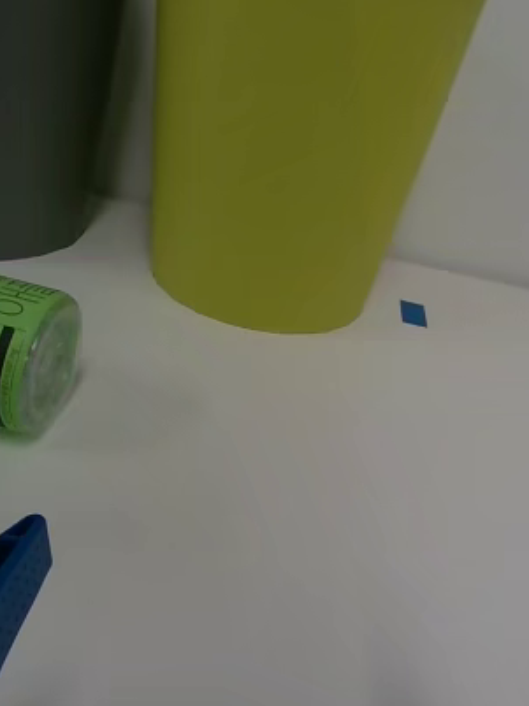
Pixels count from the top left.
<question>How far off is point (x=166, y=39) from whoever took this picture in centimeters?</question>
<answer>I'd say 38.2 cm.</answer>
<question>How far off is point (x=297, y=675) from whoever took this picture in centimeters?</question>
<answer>I'd say 23.8 cm.</answer>
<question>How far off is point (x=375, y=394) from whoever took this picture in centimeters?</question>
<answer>I'd say 40.2 cm.</answer>
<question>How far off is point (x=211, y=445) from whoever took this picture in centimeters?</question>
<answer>I'd say 33.5 cm.</answer>
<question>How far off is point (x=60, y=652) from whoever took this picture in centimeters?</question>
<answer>I'd say 23.0 cm.</answer>
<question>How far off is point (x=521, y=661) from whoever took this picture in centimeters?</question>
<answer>I'd say 25.8 cm.</answer>
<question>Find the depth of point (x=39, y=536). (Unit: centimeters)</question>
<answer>14.4 cm, roughly.</answer>
